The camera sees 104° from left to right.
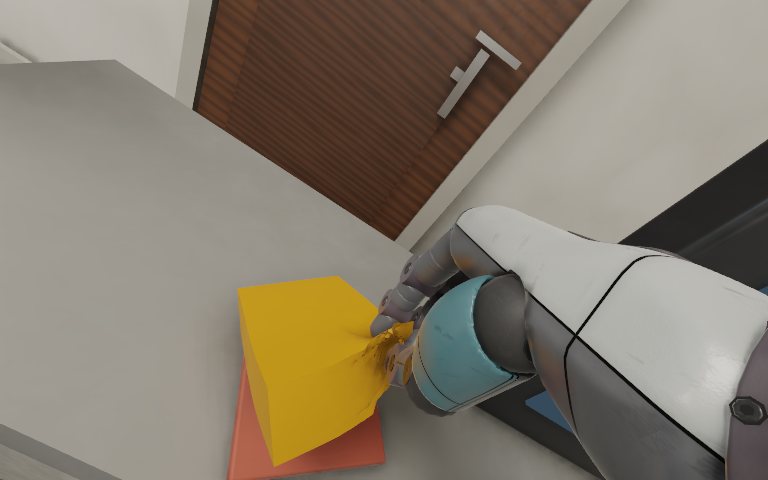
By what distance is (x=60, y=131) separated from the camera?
1.093 feet

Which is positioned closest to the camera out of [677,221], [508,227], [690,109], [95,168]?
[508,227]

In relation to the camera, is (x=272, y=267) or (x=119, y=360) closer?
(x=119, y=360)

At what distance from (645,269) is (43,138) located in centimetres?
49.5

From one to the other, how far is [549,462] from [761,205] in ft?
1.172

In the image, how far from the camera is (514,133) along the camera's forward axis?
102.2cm

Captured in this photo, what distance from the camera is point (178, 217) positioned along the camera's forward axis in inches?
13.34

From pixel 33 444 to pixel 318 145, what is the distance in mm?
1043

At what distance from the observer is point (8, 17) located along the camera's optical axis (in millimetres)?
1185

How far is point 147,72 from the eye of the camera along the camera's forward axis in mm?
1184

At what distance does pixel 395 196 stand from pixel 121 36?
3.869ft

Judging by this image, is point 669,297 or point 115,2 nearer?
point 669,297

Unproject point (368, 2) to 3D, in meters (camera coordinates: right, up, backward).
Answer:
(-0.044, 0.672, -0.860)

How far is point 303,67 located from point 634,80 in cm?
99.8

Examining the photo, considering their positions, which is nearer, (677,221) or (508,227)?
(508,227)

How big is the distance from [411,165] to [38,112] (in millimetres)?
903

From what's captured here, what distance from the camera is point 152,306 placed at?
26.5 cm

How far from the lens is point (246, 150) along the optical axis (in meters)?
0.487

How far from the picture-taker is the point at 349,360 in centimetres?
17.5

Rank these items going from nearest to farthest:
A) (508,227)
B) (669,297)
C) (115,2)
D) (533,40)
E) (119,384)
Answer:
(669,297) → (508,227) → (119,384) → (533,40) → (115,2)

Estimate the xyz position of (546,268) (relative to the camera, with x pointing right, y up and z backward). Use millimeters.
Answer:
(46, -8, -85)

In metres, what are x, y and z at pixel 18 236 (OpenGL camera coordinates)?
(-0.298, 0.003, -0.248)

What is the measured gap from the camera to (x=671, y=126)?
920 millimetres
